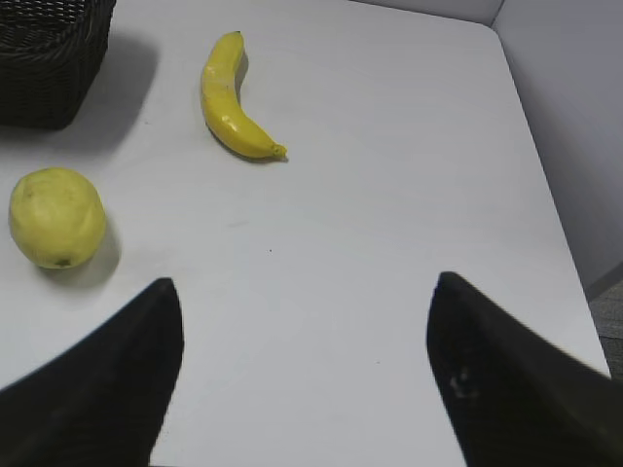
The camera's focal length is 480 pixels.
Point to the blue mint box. I'd need a view that shows the blue mint box, and this one doesn't.
